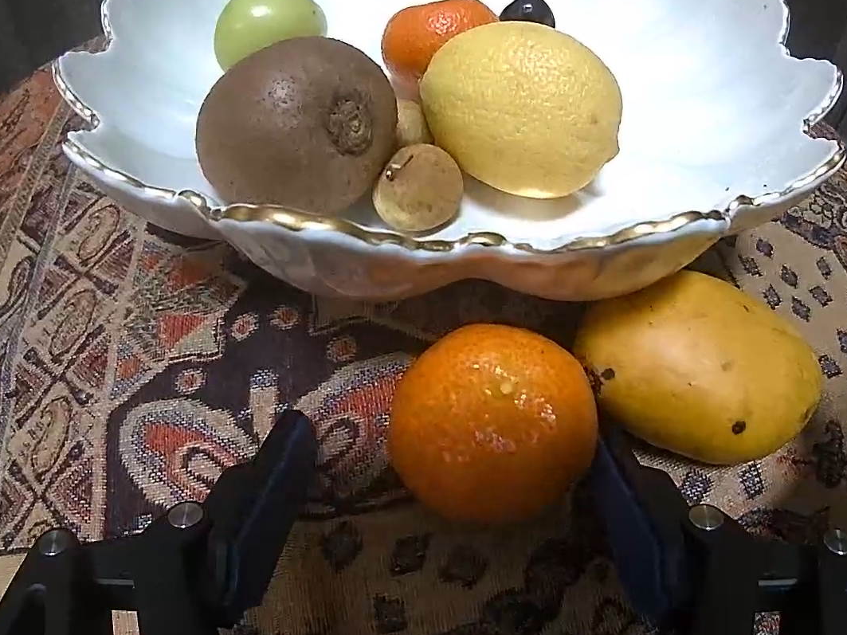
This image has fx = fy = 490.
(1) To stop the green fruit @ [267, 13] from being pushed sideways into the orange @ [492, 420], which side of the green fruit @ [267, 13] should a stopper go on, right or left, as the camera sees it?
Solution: right
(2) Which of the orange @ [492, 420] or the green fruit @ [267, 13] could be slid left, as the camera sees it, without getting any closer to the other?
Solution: the green fruit
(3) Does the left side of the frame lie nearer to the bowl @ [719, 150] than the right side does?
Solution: no
